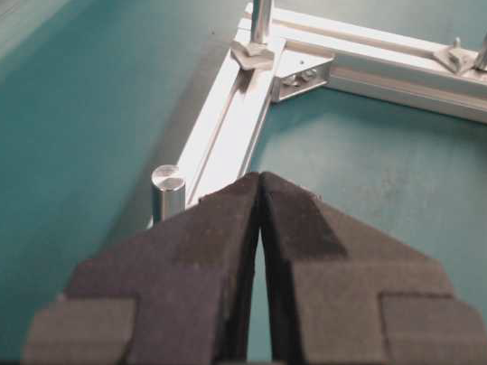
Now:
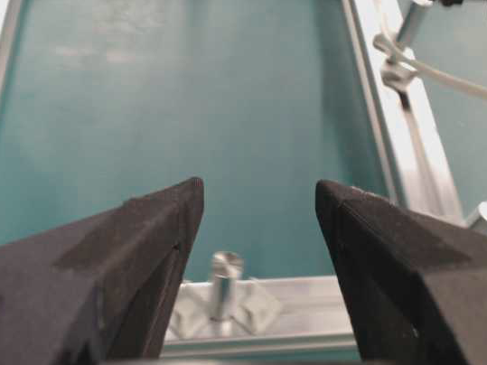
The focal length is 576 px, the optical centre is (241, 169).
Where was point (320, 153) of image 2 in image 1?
out of view
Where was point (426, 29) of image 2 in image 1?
out of view
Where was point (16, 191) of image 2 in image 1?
out of view
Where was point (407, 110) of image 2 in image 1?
out of view
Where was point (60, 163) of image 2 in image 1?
out of view
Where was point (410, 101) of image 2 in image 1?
out of view
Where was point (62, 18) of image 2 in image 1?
[304, 179]
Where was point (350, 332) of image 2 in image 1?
out of view
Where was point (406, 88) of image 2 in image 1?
out of view
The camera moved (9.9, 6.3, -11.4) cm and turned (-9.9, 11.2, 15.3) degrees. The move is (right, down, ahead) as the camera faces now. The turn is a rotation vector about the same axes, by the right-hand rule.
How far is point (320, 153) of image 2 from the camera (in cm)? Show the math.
Match in image 1: out of view, so can't triangulate
Depth ~ 37.6 cm
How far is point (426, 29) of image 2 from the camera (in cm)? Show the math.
Match in image 1: out of view, so can't triangulate
Depth ~ 45.5 cm
